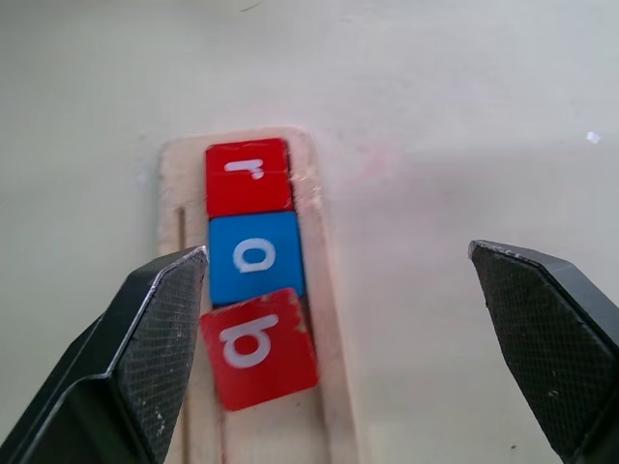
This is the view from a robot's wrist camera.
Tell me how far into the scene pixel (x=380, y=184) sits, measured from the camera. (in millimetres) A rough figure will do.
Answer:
145 mm
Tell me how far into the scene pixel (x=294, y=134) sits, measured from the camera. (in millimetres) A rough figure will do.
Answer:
152 mm
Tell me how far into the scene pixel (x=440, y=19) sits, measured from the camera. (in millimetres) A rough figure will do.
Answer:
173 mm
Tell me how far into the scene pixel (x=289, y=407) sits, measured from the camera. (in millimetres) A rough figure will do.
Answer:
115 mm
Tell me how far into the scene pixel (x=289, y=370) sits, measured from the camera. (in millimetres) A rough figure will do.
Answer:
112 mm
